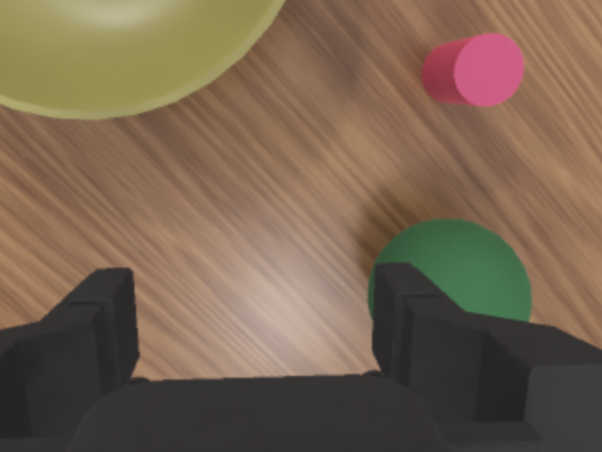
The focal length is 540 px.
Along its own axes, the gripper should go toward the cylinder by 81 millimeters to the right and 64 millimeters up.
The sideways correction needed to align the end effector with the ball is 77 millimeters to the right.
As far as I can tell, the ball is 201 millimeters from the camera.
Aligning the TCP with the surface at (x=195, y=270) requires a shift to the left.
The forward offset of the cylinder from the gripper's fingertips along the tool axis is 69 millimeters.
